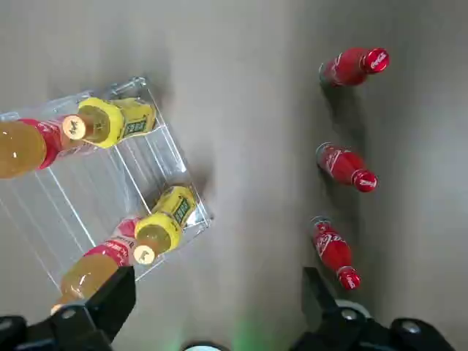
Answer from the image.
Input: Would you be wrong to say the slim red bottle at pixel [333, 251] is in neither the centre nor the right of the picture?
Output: yes
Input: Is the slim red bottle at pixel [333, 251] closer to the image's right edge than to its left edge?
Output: yes
